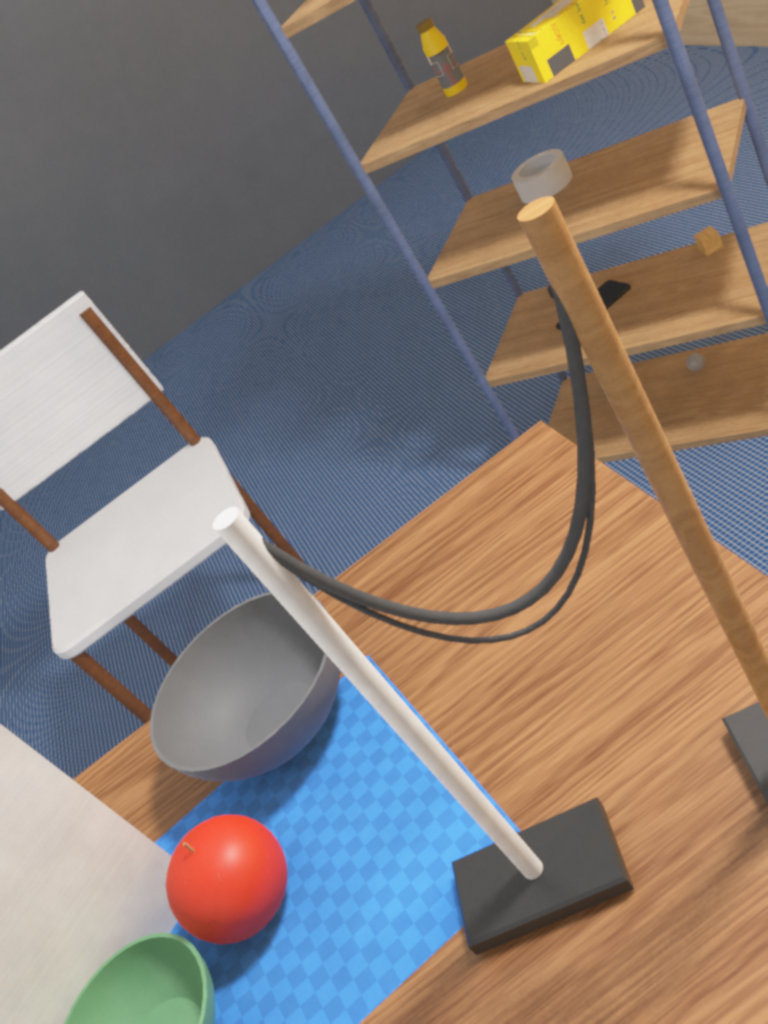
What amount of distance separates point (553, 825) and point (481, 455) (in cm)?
174.0

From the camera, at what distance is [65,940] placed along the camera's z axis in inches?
25.43

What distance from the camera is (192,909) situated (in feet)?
2.045

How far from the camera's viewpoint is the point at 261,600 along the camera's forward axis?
83.7 centimetres

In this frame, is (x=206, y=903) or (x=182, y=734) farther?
(x=182, y=734)

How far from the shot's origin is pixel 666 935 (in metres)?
0.520

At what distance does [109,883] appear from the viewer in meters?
0.669

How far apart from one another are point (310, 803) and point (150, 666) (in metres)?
1.757

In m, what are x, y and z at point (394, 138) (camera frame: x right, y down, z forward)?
(0.019, -0.673, 1.706)

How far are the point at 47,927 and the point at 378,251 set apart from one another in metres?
3.209

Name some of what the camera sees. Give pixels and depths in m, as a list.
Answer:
- bowl [243,695]: 0.843 m

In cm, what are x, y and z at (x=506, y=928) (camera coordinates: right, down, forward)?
(7.2, 24.4, 55.5)

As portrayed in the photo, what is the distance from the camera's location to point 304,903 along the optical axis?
2.169 feet

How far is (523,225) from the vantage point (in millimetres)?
340

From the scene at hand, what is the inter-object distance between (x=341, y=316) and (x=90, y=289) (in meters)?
1.238

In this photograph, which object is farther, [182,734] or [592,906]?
[182,734]

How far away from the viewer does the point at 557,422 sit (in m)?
2.194

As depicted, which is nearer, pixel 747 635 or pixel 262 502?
pixel 747 635
